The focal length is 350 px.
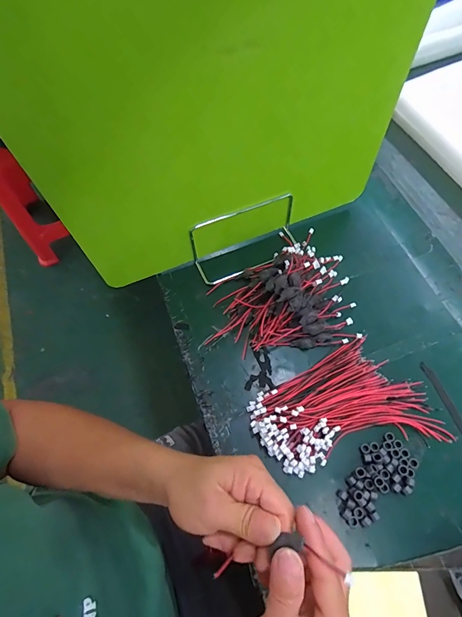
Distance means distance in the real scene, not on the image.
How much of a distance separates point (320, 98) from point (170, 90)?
15.6 centimetres

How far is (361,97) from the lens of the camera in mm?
370

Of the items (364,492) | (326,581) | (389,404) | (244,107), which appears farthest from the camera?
(389,404)

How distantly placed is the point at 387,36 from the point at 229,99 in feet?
0.521

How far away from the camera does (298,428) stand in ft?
1.278

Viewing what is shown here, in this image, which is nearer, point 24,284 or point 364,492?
point 364,492

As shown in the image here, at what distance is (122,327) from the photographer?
125.8 cm

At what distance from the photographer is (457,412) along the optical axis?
1.336 ft

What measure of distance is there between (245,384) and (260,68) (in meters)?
0.327

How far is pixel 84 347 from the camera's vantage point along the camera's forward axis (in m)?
1.231

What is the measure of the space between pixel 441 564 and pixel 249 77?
0.489 m

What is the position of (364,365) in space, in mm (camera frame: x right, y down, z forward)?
(165, 70, 433)

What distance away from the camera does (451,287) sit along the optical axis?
0.481m

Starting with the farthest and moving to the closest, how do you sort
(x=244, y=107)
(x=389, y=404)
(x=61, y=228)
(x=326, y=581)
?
(x=61, y=228) → (x=389, y=404) → (x=244, y=107) → (x=326, y=581)

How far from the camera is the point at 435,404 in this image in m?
0.413

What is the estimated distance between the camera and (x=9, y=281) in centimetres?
124.3

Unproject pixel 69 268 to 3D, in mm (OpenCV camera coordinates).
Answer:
(-588, -145, 1279)

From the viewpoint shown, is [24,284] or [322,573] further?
[24,284]

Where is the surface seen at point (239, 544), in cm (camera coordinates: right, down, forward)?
(0.6, 17.3, 25.8)

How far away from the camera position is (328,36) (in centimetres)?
30.2

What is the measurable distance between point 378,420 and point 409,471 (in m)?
0.058

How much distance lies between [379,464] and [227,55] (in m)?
0.417

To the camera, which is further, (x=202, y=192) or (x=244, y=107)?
(x=202, y=192)
